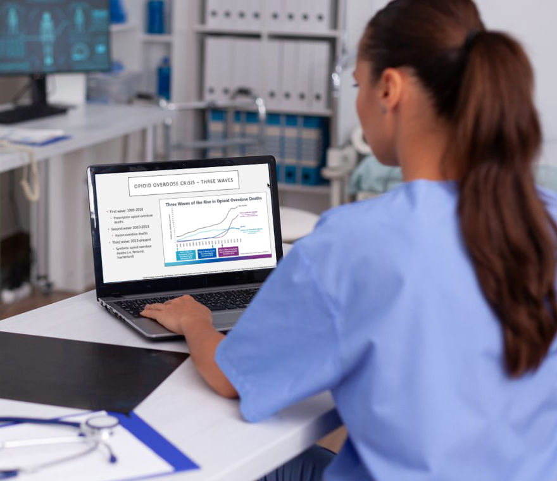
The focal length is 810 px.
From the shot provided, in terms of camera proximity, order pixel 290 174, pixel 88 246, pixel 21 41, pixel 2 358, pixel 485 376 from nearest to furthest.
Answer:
1. pixel 485 376
2. pixel 2 358
3. pixel 21 41
4. pixel 88 246
5. pixel 290 174

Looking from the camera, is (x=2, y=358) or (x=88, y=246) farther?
(x=88, y=246)

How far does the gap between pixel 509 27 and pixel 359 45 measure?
2.93 meters

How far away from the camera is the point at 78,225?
344 centimetres

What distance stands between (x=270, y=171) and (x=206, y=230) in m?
0.17

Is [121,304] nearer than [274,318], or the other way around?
[274,318]

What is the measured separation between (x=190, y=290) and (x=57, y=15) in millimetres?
1997

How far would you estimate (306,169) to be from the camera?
421cm

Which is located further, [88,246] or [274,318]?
[88,246]

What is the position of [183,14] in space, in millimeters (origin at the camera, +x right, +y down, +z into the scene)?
(-489, -1162, 4180)

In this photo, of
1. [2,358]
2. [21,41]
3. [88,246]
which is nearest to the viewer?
[2,358]

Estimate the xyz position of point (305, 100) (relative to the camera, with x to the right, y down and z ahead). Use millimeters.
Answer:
(137, -708, 4133)

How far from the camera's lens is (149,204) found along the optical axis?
142 centimetres

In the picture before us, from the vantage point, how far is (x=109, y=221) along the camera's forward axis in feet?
4.58

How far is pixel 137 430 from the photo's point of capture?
1001mm

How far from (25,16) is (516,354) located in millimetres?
2587

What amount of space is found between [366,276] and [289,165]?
3.36 meters

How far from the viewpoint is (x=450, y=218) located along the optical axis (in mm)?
927

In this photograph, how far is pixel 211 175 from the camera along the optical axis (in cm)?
146

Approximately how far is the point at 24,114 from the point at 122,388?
2.18 metres

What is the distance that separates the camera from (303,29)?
410 cm

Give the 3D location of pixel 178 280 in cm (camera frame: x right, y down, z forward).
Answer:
(-18, 7, 145)

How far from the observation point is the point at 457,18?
0.96 m
